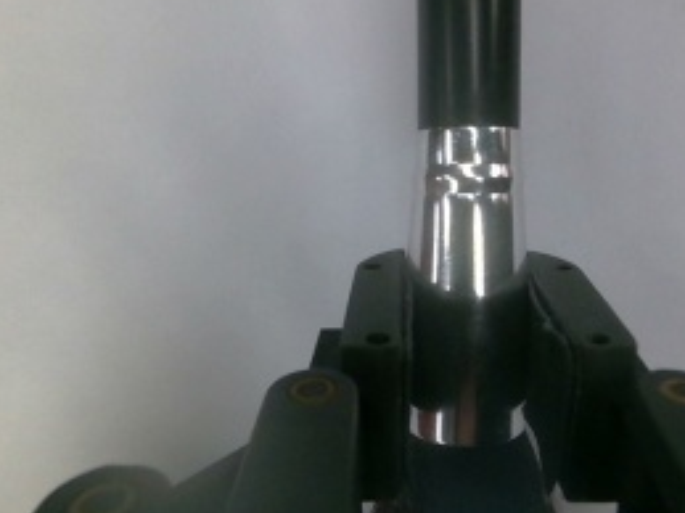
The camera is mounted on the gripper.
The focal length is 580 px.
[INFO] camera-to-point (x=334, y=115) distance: 13 cm
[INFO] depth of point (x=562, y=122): 12 cm
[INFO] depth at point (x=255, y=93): 14 cm
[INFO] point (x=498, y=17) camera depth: 7 cm
